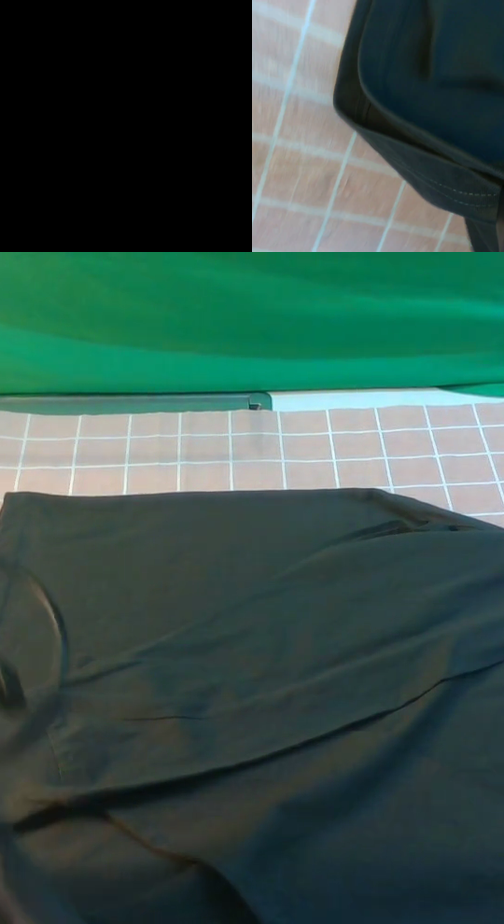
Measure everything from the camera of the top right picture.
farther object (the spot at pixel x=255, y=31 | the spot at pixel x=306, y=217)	spot at pixel x=306, y=217
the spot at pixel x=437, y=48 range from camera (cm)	19.5
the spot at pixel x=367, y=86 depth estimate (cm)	20.0
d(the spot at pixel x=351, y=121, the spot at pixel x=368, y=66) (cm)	3.7
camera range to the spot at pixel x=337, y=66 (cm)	20.6
